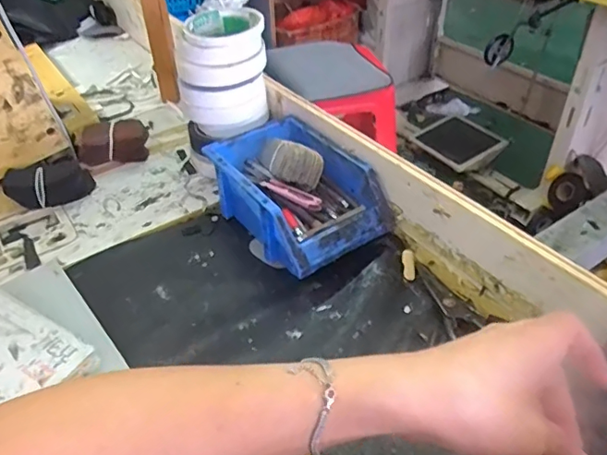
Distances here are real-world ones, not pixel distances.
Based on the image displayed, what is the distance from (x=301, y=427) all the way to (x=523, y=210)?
169.8cm

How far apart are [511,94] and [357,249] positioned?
2.08 metres

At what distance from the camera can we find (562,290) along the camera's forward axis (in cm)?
40.6

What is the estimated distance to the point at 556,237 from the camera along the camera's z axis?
1.40 metres

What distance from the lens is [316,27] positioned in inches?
91.73

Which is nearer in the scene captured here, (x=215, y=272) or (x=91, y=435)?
(x=91, y=435)

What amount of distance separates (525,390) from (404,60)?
8.075 ft

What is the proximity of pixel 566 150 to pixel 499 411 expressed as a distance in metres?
1.64

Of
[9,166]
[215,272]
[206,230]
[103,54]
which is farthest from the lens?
[103,54]

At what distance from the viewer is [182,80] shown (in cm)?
60.1

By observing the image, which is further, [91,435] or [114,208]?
[114,208]

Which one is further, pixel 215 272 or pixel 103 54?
pixel 103 54

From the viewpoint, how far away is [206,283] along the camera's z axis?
52.4cm

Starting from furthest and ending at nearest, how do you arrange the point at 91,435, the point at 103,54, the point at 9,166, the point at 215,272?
the point at 103,54, the point at 9,166, the point at 215,272, the point at 91,435

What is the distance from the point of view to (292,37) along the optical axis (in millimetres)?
2325

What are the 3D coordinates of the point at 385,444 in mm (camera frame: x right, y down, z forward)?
(56, 150, 373)

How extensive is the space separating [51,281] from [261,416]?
355 mm

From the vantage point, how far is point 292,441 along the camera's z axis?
0.818ft

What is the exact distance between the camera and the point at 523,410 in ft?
0.84

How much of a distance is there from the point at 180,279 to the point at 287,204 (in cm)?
13.3

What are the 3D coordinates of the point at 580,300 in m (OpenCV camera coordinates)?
(0.201, 0.053, 0.394)

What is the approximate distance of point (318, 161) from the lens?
55.4cm

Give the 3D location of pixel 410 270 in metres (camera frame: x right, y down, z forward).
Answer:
(0.104, 0.042, 0.520)
